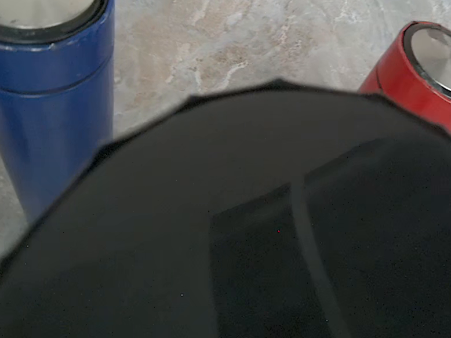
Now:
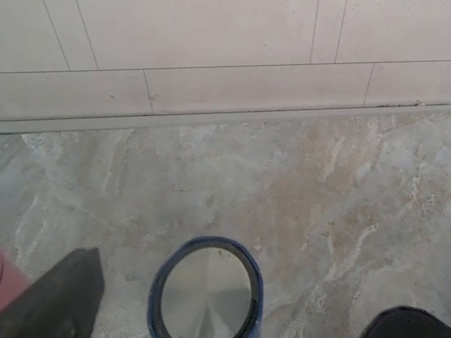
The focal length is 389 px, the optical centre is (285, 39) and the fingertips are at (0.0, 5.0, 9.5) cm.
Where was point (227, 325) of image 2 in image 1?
[61, 12]
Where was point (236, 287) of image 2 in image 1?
out of view
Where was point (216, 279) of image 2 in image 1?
out of view
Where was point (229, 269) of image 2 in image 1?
out of view
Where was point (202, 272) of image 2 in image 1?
out of view
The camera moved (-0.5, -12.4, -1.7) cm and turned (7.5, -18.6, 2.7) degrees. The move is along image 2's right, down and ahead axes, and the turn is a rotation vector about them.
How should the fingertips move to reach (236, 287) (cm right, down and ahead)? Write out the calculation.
In image 1: out of view, so can't triangulate
Estimated depth ≈ 21.3 cm
Right of the camera ≈ -2.6 cm
Down from the camera ≈ 12.7 cm
From the fingertips = (right, down, depth) − fingertips = (-2.6, 12.7, 21.3) − (0.0, 5.0, 9.5) = (-2.6, 7.7, 11.8) cm
If I closed now, would that point be between the fingertips? no
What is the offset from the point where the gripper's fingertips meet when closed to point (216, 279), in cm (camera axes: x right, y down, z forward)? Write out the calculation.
In image 1: out of view, so can't triangulate
Estimated depth ≈ 21.6 cm
Right of the camera ≈ -3.8 cm
Down from the camera ≈ 12.5 cm
From the fingertips = (right, down, depth) − fingertips = (-3.8, 12.5, 21.6) − (0.0, 5.0, 9.5) = (-3.8, 7.5, 12.1) cm
If I closed now, would that point be between the fingertips? no
